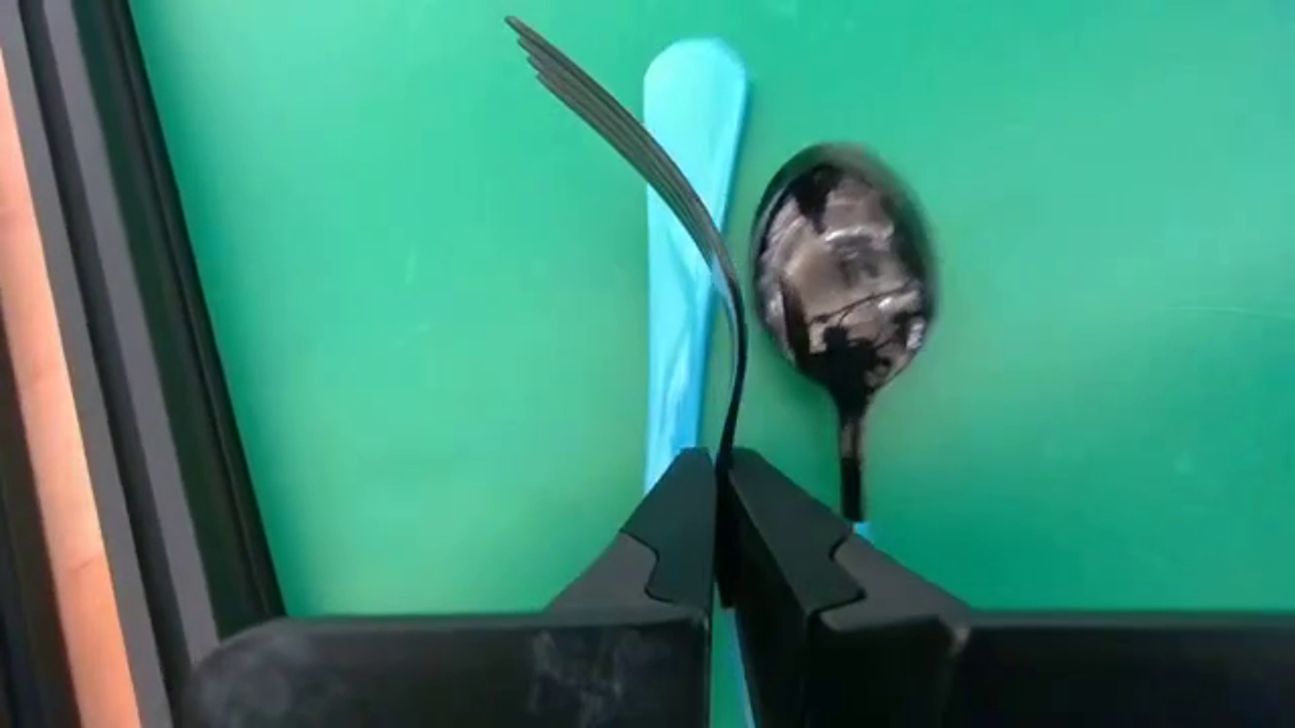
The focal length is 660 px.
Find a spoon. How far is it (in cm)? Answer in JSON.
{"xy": [840, 263], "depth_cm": 12.0}
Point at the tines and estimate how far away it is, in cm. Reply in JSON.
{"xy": [557, 59], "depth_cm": 14.4}
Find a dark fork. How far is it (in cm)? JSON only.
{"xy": [666, 174], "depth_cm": 13.1}
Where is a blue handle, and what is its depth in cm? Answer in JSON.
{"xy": [688, 241], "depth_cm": 13.1}
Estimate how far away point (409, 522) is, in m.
0.13
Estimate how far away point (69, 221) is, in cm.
13.4
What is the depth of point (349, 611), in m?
0.13
